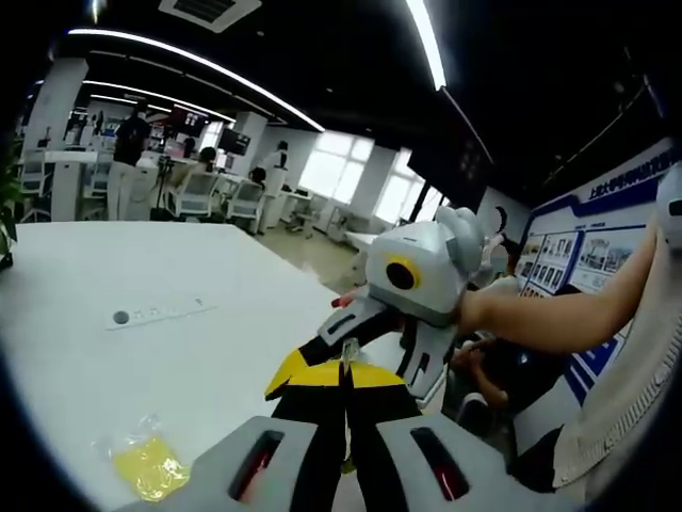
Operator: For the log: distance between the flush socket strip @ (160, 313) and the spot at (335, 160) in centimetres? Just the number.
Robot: 554
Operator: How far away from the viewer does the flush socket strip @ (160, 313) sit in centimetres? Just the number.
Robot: 35
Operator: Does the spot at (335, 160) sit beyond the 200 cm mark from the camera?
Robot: Yes.
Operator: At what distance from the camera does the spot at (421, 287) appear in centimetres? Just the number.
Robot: 14
